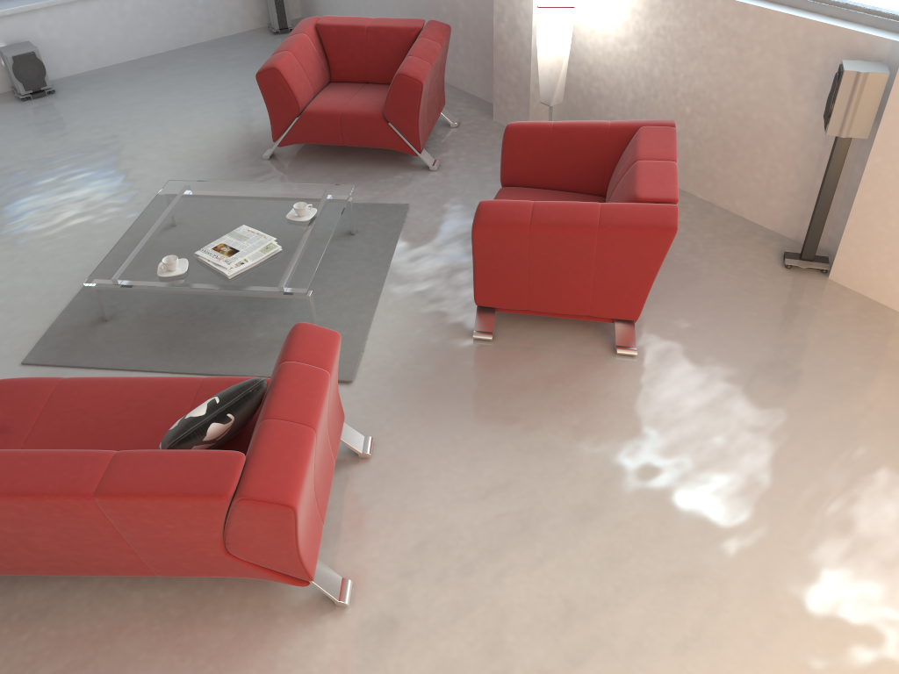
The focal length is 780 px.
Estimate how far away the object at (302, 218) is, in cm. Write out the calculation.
Opposite edges: (288, 212), (317, 212)
Actual size: about 16.2 cm
Size in pixels = 317 - 288 = 29 px
Distance = focal length * actual size / size in pixels = 780 * 16.2 / 29 = 435.7 cm
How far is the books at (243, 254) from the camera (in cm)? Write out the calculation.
Opposite edges: (194, 255), (281, 248)
Actual size: about 45.9 cm
Size in pixels = sqrt((281 - 194)^2 + (255 - 248)^2) = 87 px
Distance = focal length * actual size / size in pixels = 780 * 45.9 / 87 = 411.5 cm
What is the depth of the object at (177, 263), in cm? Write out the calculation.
Opposite edges: (157, 266), (188, 266)
Actual size: about 15.6 cm
Size in pixels = 188 - 157 = 31 px
Distance = focal length * actual size / size in pixels = 780 * 15.6 / 31 = 392.5 cm
